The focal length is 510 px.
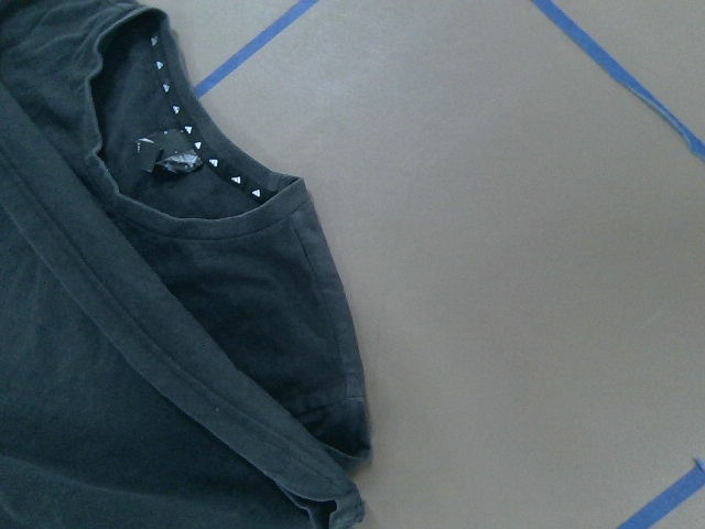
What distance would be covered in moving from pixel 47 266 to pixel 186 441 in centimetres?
15.4

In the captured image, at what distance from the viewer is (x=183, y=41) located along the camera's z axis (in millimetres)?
386

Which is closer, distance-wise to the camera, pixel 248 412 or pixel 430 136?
pixel 248 412

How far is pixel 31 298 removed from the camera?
36.8cm

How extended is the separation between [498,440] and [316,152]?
8.63 inches

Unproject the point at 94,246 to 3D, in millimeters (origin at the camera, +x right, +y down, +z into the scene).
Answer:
(-176, -11, 345)

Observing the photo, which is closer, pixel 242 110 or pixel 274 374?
pixel 274 374

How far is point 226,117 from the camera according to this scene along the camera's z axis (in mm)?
369

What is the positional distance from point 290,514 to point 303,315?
0.392 ft

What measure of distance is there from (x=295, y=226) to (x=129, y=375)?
0.151 meters

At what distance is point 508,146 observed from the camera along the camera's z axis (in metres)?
0.335

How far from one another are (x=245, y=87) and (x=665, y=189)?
0.951ft

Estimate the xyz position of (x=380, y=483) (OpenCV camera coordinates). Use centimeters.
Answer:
(1.6, 13.3, 30.8)

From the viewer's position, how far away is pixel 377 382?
0.320 meters

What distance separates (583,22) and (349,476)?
334 mm

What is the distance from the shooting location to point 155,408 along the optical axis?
0.337 meters

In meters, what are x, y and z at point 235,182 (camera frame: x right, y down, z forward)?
(-0.083, -0.057, 0.358)

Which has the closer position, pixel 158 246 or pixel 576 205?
pixel 576 205

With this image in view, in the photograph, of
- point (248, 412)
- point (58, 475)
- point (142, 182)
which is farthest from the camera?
point (142, 182)

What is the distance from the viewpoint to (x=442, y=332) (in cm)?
31.9

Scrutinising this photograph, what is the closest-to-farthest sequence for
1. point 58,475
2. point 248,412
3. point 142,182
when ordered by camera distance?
point 248,412, point 58,475, point 142,182

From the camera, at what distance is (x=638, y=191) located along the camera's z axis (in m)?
0.318

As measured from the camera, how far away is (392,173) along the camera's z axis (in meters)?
0.343
